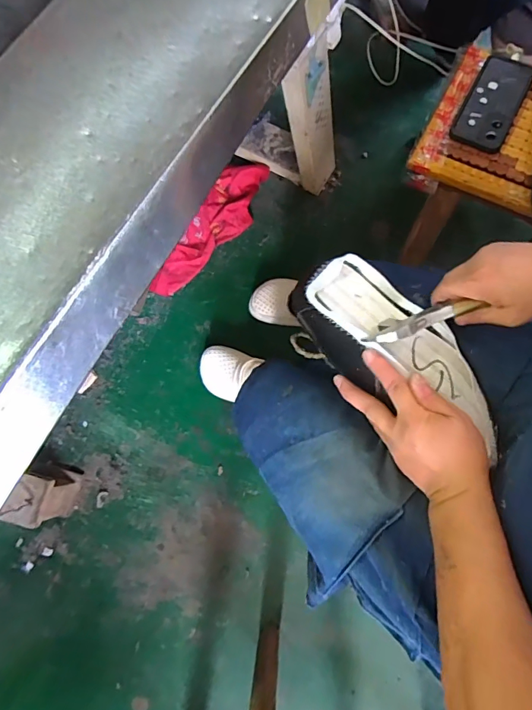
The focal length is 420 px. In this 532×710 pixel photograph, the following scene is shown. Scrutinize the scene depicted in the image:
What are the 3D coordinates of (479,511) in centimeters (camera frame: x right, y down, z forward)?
(18.3, 13.0, 34.9)

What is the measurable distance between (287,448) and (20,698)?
96.5cm

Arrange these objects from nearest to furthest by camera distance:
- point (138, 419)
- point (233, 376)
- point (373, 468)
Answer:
point (373, 468)
point (233, 376)
point (138, 419)

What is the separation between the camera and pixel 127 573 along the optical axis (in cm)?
105.5

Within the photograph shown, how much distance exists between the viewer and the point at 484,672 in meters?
0.276

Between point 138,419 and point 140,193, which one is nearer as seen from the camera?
point 140,193

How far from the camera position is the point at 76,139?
1.308ft

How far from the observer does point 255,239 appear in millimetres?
1119

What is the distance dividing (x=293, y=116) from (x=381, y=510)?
72.7cm

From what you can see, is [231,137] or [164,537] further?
[164,537]

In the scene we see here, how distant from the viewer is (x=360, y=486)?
16.64 inches

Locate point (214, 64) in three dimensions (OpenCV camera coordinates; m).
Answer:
(-0.047, -0.278, 0.385)

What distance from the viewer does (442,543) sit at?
34.9 centimetres

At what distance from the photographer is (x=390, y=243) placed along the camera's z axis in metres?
1.097

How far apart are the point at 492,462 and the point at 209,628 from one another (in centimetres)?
81.2

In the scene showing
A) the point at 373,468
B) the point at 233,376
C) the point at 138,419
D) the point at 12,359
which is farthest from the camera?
the point at 138,419

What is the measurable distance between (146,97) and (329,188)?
2.604 ft

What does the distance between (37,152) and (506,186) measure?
22.56 inches

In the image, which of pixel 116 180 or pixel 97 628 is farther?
pixel 97 628

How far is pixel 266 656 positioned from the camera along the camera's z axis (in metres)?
0.863

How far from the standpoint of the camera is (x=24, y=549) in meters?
1.096

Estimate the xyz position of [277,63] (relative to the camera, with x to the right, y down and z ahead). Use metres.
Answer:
(0.014, -0.294, 0.398)

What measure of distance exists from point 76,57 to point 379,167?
0.891 meters
